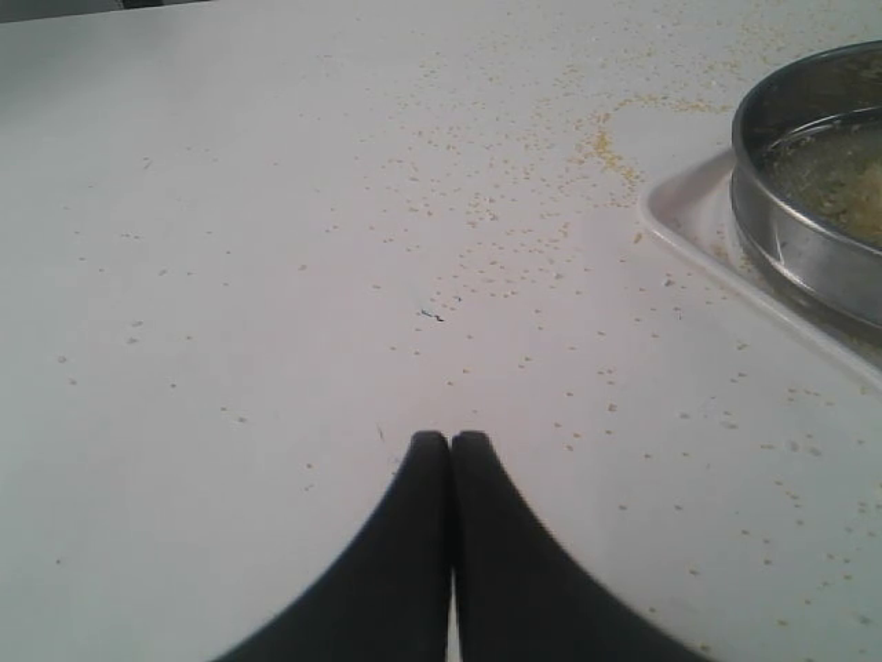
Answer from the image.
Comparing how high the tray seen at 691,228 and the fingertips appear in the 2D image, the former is higher.
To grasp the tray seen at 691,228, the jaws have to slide right.
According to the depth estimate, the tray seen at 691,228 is 0.346 m from the camera.
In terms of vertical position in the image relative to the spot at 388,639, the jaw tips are further up.
